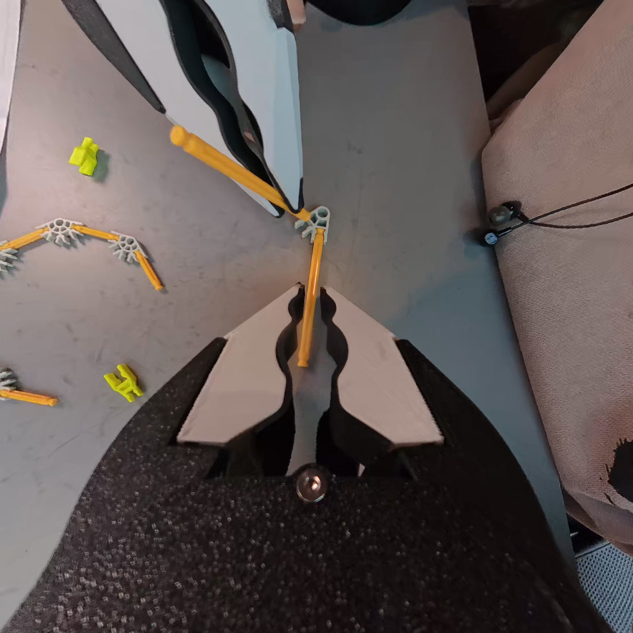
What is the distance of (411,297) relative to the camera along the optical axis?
175 mm

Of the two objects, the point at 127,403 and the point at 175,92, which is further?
the point at 127,403

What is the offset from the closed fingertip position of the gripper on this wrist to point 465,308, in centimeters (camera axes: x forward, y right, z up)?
(2.6, 10.0, -0.9)

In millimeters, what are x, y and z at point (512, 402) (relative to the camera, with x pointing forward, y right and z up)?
(172, 127, -56)

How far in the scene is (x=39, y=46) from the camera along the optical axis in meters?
0.17

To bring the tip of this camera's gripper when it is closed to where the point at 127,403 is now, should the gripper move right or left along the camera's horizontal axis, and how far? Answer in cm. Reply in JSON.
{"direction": "left", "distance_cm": 10.2}

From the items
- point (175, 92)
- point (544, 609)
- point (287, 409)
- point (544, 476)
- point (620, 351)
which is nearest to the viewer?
point (544, 609)

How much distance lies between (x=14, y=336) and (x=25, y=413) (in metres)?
0.04

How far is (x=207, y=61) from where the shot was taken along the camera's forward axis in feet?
0.42

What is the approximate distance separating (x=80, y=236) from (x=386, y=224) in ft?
0.61

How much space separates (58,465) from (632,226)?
31.4 centimetres

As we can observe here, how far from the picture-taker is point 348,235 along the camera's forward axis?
6.93 inches

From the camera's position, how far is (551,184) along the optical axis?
0.16 metres

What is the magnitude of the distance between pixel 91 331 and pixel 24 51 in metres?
0.18

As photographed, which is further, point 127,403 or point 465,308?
point 465,308

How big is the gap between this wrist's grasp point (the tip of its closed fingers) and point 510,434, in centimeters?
15.3

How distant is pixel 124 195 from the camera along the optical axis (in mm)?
160

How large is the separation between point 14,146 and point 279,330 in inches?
7.91

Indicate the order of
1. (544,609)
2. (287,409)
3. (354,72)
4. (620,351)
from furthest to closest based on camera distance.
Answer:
(354,72) > (620,351) > (287,409) > (544,609)

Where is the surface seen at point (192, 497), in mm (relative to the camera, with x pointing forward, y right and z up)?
(50, -23, -34)

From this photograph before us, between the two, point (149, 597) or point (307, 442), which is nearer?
point (149, 597)

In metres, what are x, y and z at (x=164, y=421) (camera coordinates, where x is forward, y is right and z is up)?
(0.068, -0.039, -0.027)

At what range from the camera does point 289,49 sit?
0.330ft

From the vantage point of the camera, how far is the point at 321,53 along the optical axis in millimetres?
194

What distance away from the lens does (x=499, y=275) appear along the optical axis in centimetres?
18.6

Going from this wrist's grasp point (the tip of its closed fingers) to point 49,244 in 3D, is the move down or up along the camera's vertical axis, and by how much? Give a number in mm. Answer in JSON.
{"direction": "up", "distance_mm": 26}

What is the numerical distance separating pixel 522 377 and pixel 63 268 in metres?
0.29
